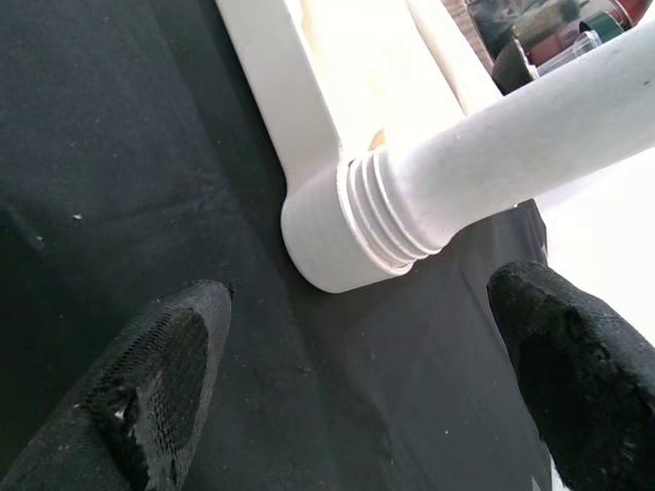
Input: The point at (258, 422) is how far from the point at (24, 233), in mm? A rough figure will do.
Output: 94 mm
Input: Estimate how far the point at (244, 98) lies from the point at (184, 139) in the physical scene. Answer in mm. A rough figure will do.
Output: 47 mm
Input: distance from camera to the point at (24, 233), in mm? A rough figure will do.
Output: 111 mm
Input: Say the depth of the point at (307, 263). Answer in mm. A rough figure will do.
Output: 178 mm
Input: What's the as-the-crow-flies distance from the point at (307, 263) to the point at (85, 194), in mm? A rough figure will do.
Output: 87 mm
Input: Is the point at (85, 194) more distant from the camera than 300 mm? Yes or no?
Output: No
